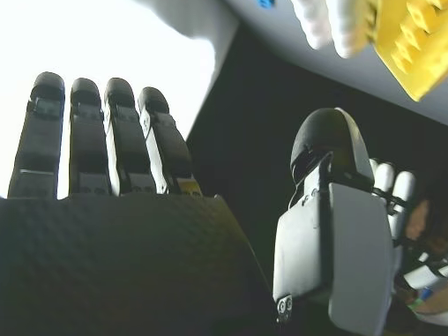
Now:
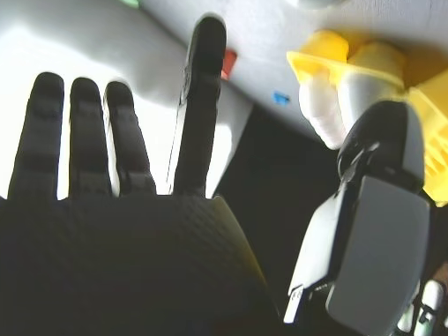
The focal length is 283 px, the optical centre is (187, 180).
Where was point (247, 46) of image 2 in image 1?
out of view
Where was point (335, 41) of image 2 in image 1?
out of view
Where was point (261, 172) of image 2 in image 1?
[246, 96]
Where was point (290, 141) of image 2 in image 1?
[277, 63]
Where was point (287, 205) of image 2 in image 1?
[271, 129]
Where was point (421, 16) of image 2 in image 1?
out of view
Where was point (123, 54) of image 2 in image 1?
out of view
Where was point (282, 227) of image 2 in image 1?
[266, 151]
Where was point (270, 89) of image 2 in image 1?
out of view
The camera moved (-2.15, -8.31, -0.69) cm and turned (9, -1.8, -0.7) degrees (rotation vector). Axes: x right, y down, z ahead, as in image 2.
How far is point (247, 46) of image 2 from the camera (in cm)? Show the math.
Same point in image 1: out of view, so can't triangulate
Depth: about 35.5 cm
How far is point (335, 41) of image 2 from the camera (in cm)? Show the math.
Same point in image 1: out of view, so can't triangulate
Depth: about 22.6 cm
